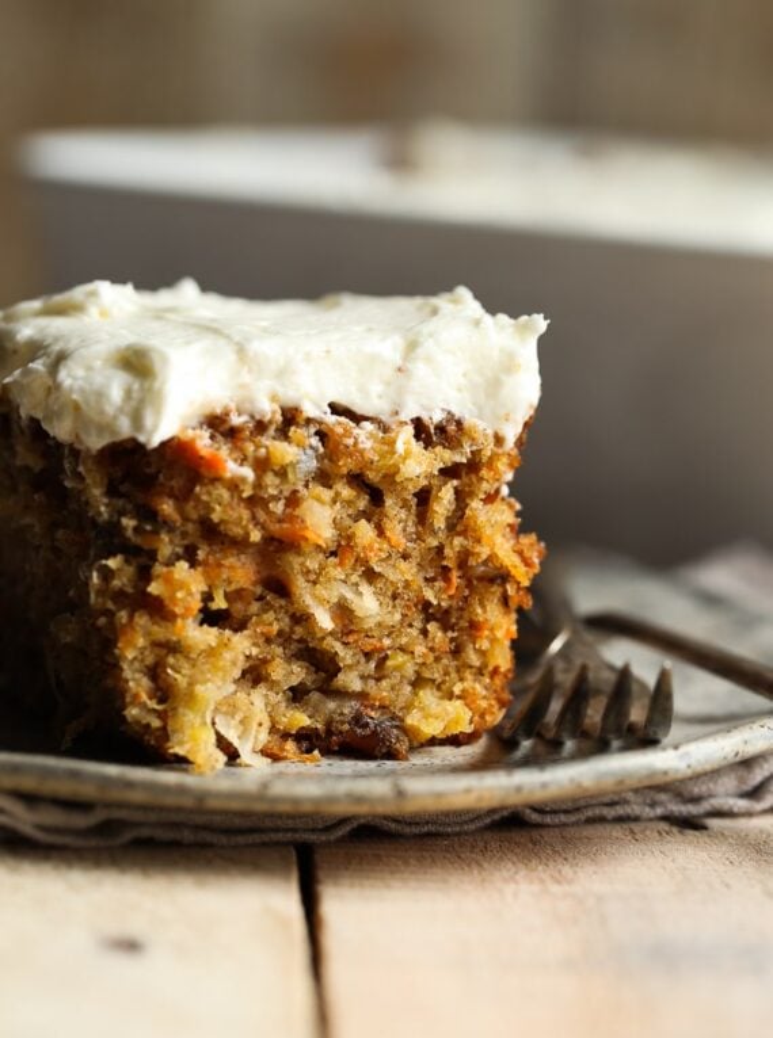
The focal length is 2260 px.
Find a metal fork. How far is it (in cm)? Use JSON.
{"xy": [578, 683], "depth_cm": 31.8}
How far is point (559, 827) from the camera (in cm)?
29.8
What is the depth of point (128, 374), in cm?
29.0
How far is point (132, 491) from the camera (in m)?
0.293
